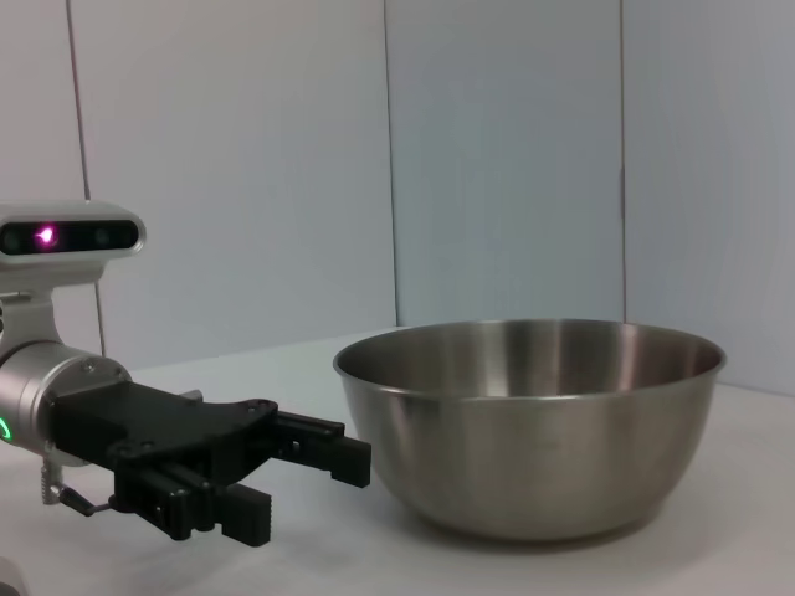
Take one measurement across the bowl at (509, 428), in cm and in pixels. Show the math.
Actual span ≈ 18.2 cm
Edge pixels: (359, 434), (703, 427)
Span in pixels = √((703 − 359)² + (434 − 427)²) = 344 px
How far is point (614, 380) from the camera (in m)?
0.504
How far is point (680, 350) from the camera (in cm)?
46.9
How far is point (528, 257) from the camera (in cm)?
87.6
